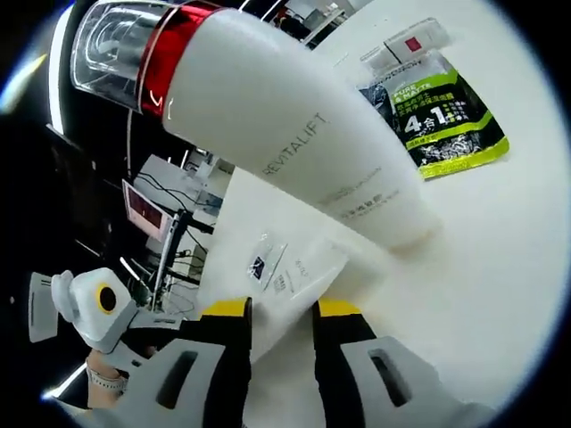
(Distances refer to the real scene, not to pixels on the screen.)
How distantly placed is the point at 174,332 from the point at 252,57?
21.3 centimetres

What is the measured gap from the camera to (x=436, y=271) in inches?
2.57

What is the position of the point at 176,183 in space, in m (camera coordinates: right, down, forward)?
(-2.302, -0.674, 3.589)

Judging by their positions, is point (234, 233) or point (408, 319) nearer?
point (408, 319)

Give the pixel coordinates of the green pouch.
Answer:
(439, 116)

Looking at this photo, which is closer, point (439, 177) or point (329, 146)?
point (329, 146)

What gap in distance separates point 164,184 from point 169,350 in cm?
435.1

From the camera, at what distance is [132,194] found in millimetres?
512

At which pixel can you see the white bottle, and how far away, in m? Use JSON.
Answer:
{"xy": [294, 148], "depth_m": 0.044}

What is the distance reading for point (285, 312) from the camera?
5.71 inches

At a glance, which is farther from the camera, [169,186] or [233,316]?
[169,186]

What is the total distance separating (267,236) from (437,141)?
0.673 feet

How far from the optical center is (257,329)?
0.17 meters

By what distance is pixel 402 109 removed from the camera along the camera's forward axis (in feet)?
0.37

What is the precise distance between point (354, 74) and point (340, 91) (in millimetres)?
271

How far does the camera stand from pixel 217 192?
3.40m

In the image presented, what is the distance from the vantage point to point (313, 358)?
0.329 ft

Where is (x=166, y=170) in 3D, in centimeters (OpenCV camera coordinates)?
(-261.5, -98.2, 359.4)

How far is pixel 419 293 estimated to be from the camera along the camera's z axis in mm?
68
